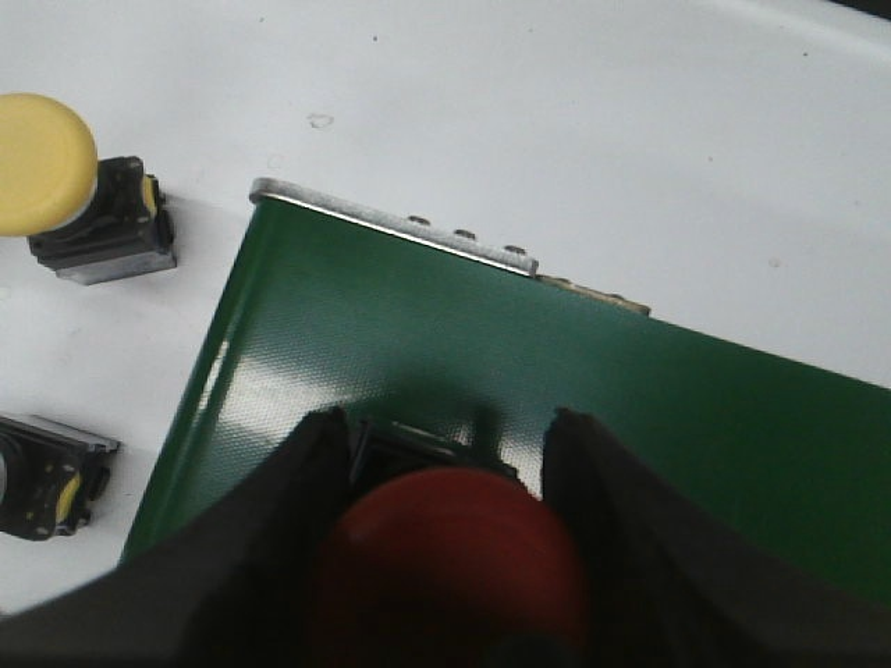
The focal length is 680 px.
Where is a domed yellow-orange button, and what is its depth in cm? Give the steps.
Location: (48, 146)
Opposite edges: (48, 98), (48, 228)
Size in the image = 228 - 98 = 130 px
Physical size: about 3.4 cm
Depth = focal length * physical size / size in the image = 680 * 3.4 / 130 = 17.8 cm
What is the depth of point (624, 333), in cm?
18.3
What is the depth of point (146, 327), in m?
0.24
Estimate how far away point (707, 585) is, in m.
0.07
